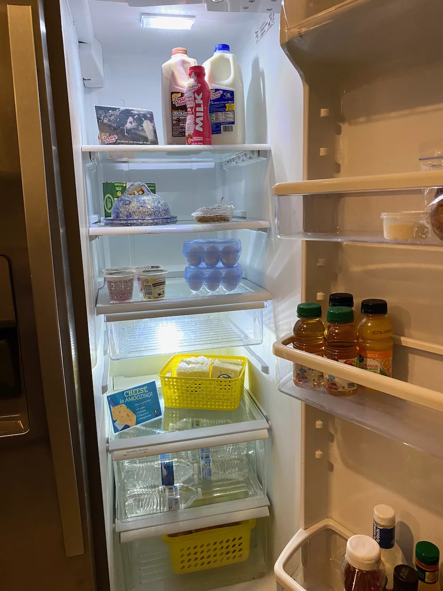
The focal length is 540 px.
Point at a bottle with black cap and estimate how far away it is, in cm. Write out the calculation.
Pixel: (375, 337)
Edge pixels: (373, 299), (377, 373)
Span in the image = sqrt((377 - 373)^2 + (373 - 299)^2) = 74 px
Real span ≈ 12.9 cm
Depth = focal length * real span / span in the image = 540 * 12.9 / 74 = 94.1 cm
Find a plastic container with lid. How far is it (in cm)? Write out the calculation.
Pixel: (226, 96)
Edge pixels: (221, 43), (229, 142)
Span in the image = sqrt((229 - 221)^2 + (142 - 43)^2) = 99 px
Real span ≈ 25.8 cm
Depth = focal length * real span / span in the image = 540 * 25.8 / 99 = 140.7 cm
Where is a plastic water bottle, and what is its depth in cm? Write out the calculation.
Pixel: (159, 499)
Edge pixels: (125, 505), (201, 492)
Span in the image = sqrt((201 - 125)^2 + (505 - 492)^2) = 77 px
Real span ≈ 21.9 cm
Depth = focal length * real span / span in the image = 540 * 21.9 / 77 = 153.6 cm
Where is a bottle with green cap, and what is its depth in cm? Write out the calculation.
Pixel: (341, 348)
Edge pixels: (341, 305), (341, 395)
Span in the image = 395 - 305 = 90 px
Real span ≈ 15.9 cm
Depth = focal length * real span / span in the image = 540 * 15.9 / 90 = 95.4 cm
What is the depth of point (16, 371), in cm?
99.7
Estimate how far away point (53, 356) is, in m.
0.987
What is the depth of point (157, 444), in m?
1.440
